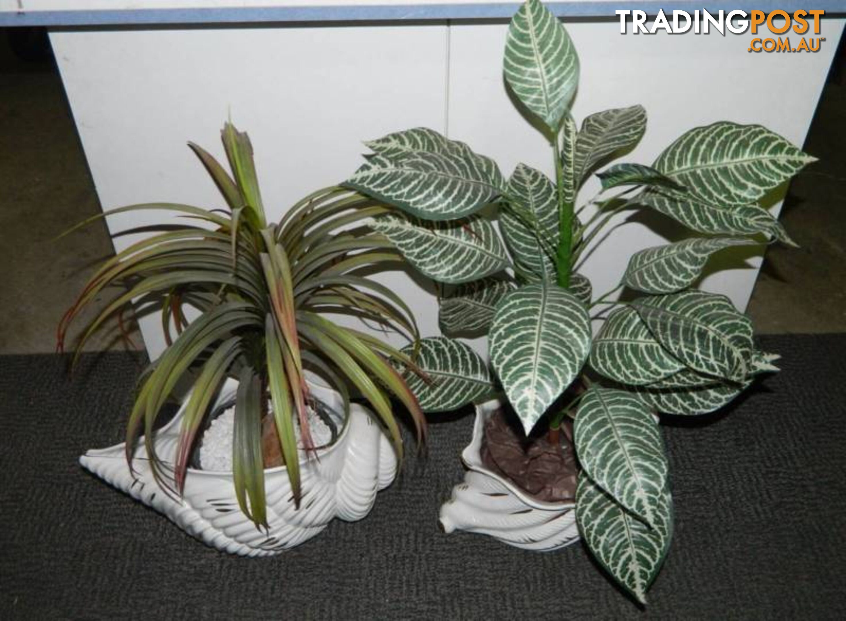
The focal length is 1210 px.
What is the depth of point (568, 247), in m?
1.189
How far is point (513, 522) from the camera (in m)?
1.321
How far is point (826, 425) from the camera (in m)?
1.537
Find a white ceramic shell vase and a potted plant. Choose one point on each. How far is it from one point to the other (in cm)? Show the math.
White ceramic shell vase: at (288, 524), depth ≈ 128.6 cm
Potted plant: at (258, 363), depth ≈ 122.9 cm
Difference across the image ≈ 17.5 cm
Depth difference = 128.6 - 122.9 = 5.7 cm
Total distance = sqrt(difference across the image^2 + depth difference^2) = sqrt(17.5^2 + 5.7^2) = 18.4 cm
